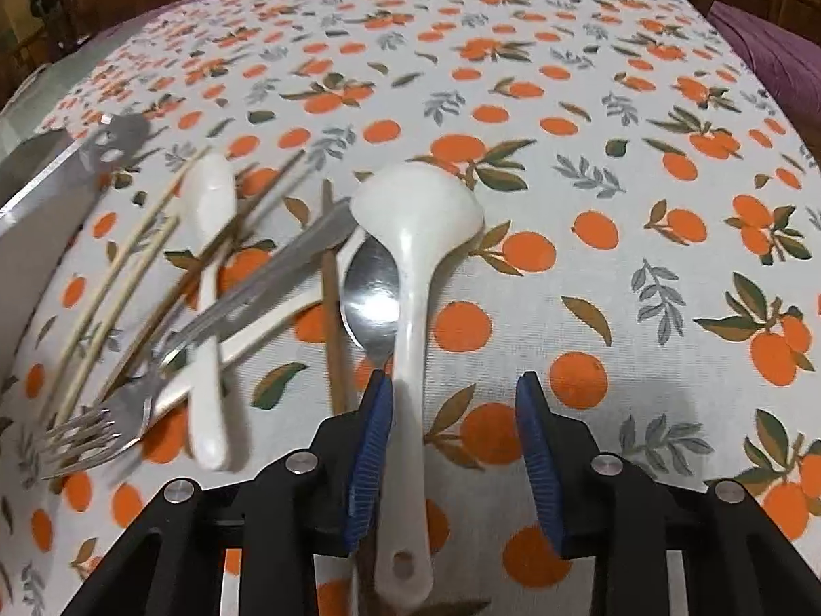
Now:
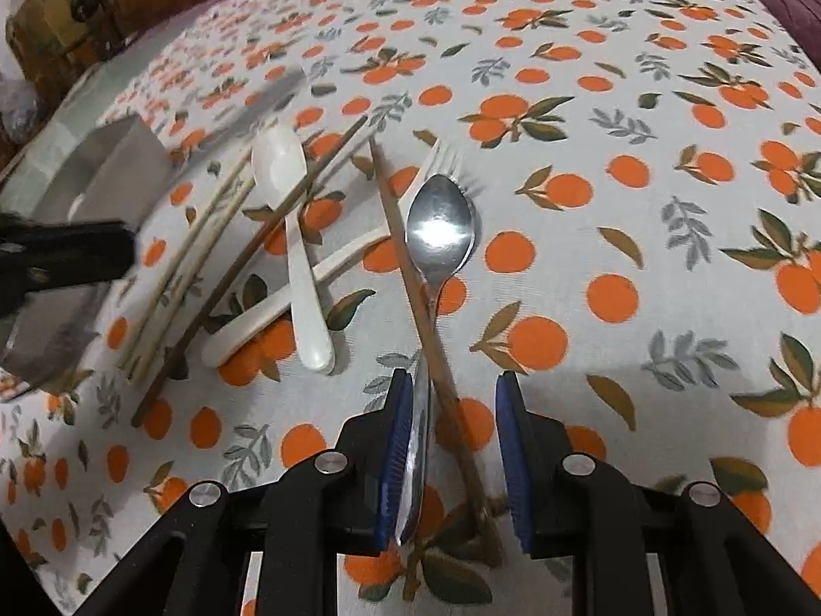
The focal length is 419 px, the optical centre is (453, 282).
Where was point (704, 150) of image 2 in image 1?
[675, 205]
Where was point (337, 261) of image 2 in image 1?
[262, 328]
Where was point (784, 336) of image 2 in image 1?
[758, 412]
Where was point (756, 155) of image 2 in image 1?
[729, 211]
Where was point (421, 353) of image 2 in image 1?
hidden
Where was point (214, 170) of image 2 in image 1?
[139, 201]
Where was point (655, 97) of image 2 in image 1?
[623, 144]
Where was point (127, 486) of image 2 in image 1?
[53, 557]
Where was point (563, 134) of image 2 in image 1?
[524, 184]
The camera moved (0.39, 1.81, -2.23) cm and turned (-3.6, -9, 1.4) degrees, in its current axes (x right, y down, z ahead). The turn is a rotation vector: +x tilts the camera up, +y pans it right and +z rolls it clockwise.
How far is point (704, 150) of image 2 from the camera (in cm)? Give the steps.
Match in image 1: (675, 205)
Lens distortion: too large to triangulate
Depth ≈ 18.4 cm
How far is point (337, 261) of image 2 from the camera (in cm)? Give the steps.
Match in image 1: (262, 328)
Lens distortion: too large to triangulate
Depth ≈ 17.6 cm
